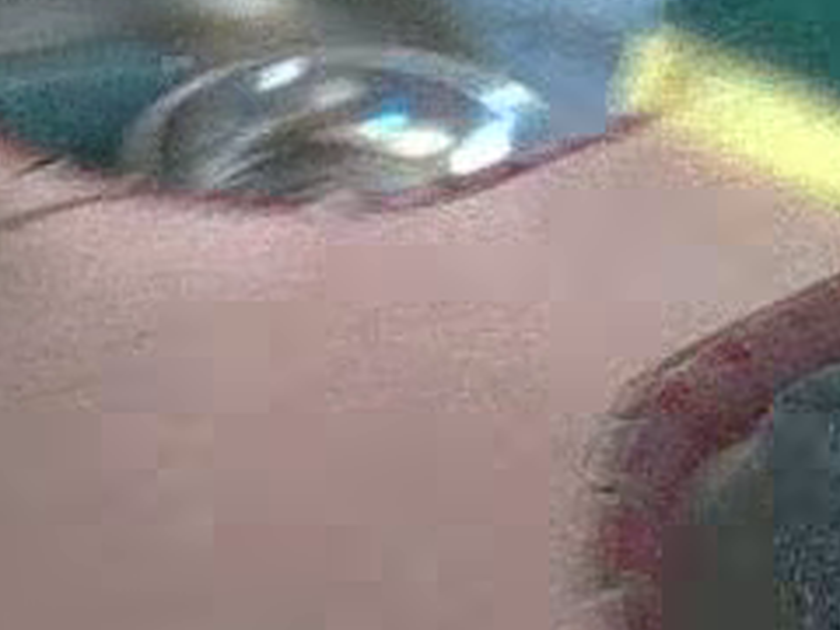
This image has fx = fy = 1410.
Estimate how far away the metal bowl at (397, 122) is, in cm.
46.5
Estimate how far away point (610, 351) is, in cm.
25.8
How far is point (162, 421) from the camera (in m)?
0.23
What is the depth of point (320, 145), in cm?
49.8
